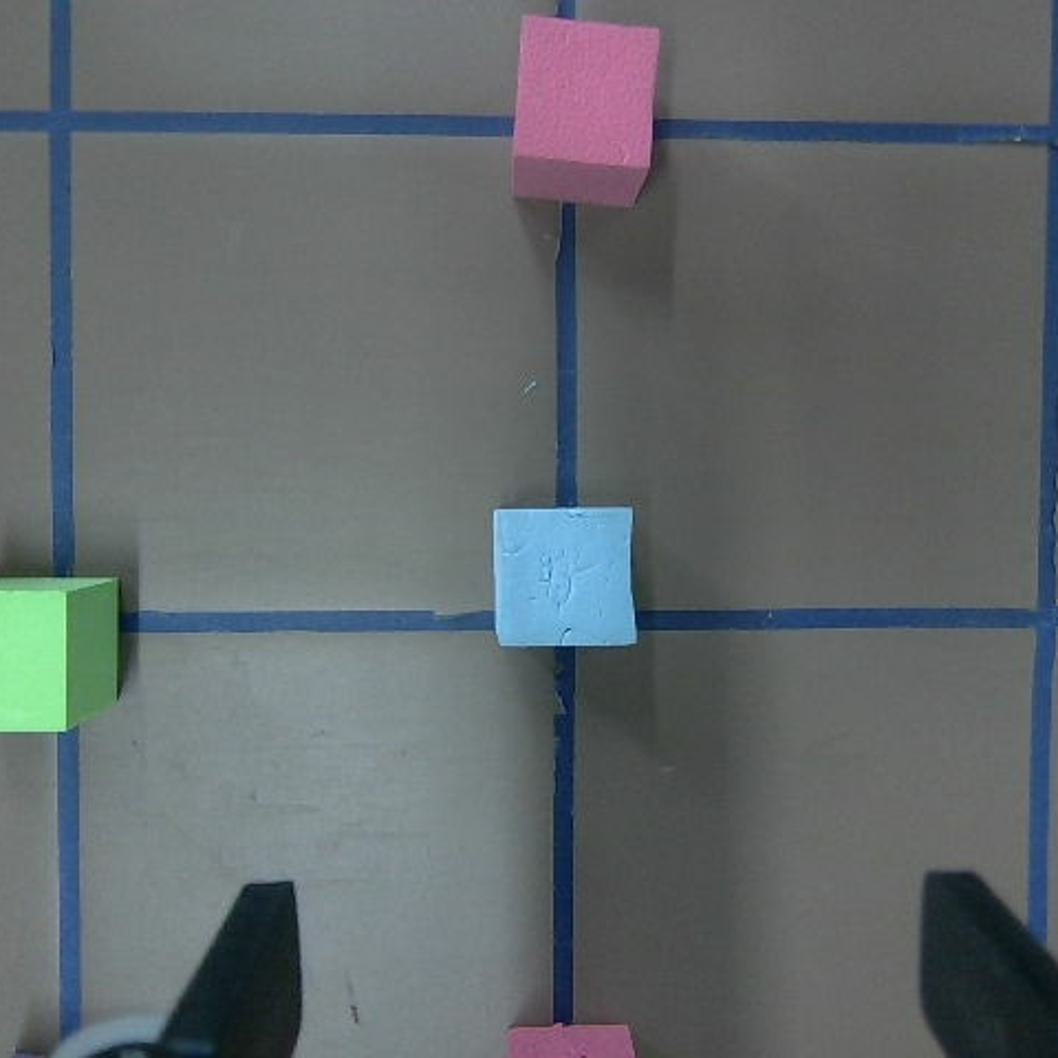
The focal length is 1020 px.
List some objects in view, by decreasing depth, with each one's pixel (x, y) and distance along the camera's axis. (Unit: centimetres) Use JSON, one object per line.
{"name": "light blue cube", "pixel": [563, 576], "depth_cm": 44.2}
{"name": "pink cube", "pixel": [583, 128], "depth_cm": 43.7}

